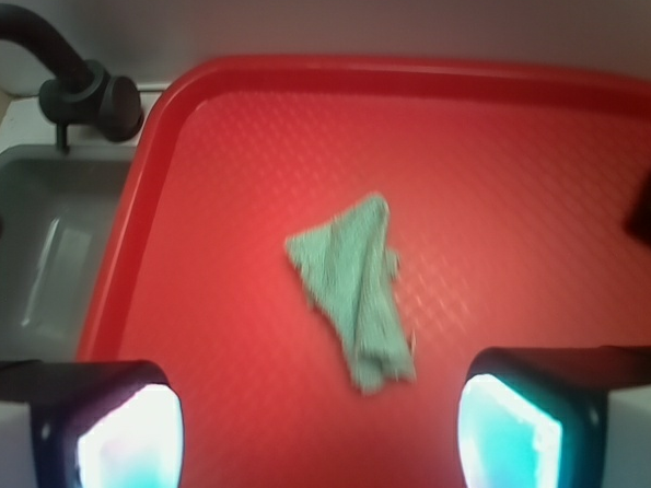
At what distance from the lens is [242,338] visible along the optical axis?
199 millimetres

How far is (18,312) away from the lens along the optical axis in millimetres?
246

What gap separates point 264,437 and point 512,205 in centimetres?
18.6

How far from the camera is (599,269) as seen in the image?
19.1 centimetres

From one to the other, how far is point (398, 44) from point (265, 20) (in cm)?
8.3

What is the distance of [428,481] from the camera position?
0.559 ft

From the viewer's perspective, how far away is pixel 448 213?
0.682 feet

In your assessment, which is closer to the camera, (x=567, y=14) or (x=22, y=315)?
(x=567, y=14)

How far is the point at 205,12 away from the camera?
21.4 centimetres

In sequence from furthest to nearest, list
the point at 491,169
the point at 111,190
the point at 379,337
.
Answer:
the point at 111,190
the point at 491,169
the point at 379,337

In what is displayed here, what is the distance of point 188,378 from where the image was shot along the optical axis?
19.5 centimetres

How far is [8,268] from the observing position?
9.71 inches

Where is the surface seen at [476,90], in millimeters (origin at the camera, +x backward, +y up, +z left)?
(-222, 94, -92)

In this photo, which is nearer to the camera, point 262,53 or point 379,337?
point 379,337

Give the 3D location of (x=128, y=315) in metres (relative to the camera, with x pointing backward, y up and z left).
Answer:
(-0.208, -0.043, 0.119)

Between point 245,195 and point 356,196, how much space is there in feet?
0.224

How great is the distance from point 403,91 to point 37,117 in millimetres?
288

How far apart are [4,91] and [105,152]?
0.464 ft

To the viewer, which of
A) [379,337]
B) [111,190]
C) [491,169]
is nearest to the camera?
[379,337]

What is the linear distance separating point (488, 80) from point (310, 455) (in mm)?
236

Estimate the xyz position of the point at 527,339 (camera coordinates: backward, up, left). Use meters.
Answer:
(-0.185, -0.049, -0.105)

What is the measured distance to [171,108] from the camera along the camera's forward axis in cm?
23.5
